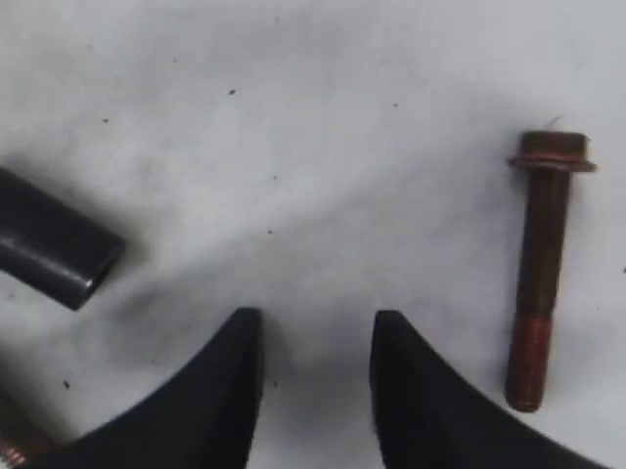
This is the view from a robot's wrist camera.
depth at the bolt at x=542, y=283: 12.4 centimeters
camera depth of the black sleeve at x=56, y=255: 10.1 centimeters
the spot at pixel x=583, y=191 depth estimate: 13.6 centimeters
